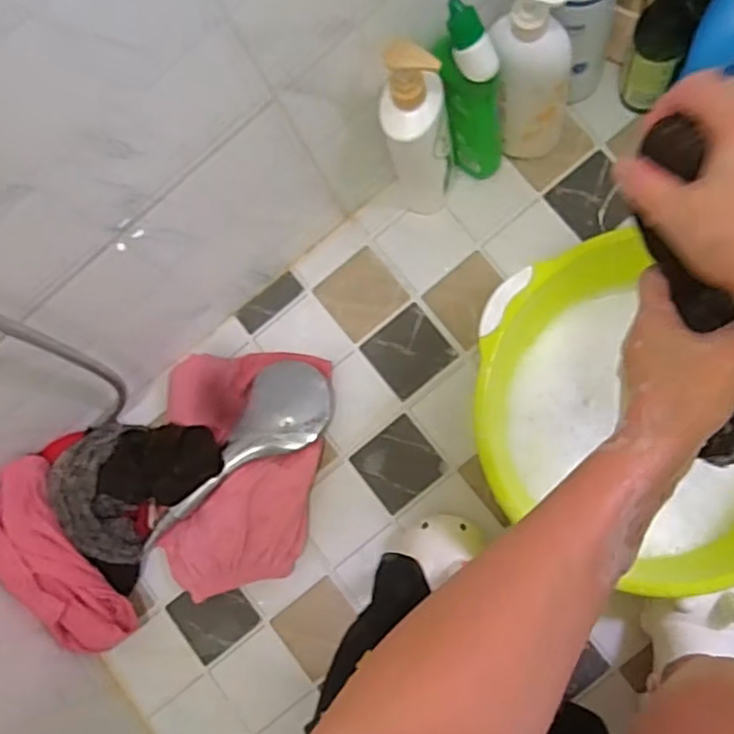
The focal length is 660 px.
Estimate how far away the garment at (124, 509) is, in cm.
78.9
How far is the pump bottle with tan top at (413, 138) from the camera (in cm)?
72.2
